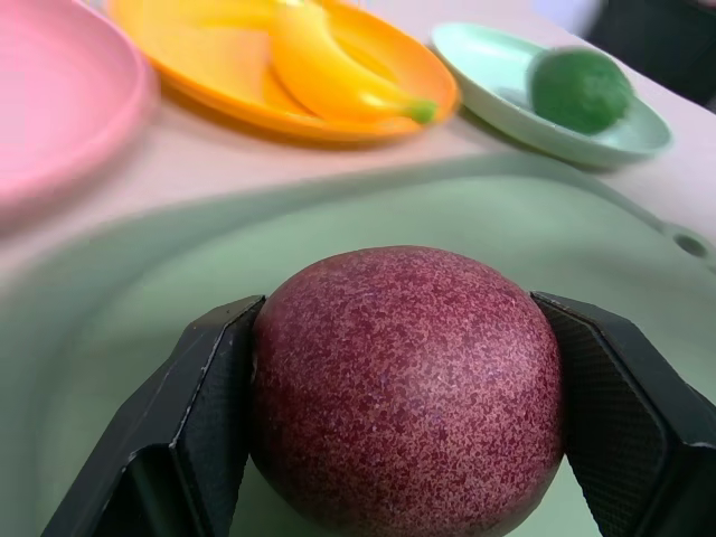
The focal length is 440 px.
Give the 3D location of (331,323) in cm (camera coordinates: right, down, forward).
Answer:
(-0.5, 0.9, 7.7)

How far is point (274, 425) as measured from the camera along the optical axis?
0.247ft

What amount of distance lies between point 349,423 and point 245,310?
34 millimetres

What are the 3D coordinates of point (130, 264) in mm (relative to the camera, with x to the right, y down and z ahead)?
(-72, -2, 137)

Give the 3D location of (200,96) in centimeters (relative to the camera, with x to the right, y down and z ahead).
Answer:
(-7.3, -8.1, 20.3)

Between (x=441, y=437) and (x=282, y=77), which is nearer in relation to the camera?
(x=441, y=437)

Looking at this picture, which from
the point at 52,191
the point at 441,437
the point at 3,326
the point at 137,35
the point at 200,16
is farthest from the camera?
the point at 200,16

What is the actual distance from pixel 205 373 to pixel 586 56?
1.086 feet

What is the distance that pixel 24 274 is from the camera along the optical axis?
12.5 cm

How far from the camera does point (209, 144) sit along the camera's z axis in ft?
0.655

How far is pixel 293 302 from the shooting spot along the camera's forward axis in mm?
84

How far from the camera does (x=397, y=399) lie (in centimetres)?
6.9

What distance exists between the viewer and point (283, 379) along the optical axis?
0.248 ft

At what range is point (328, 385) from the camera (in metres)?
0.072

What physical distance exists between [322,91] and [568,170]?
171mm

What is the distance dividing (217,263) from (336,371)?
0.089m

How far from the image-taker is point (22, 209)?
133 mm

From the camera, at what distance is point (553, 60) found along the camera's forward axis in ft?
0.987

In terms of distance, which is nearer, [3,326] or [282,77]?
[3,326]

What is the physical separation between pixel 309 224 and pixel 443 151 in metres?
0.123

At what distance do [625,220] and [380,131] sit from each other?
156mm

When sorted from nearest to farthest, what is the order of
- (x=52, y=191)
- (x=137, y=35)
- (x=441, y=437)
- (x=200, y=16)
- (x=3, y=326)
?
(x=441, y=437) → (x=3, y=326) → (x=52, y=191) → (x=137, y=35) → (x=200, y=16)
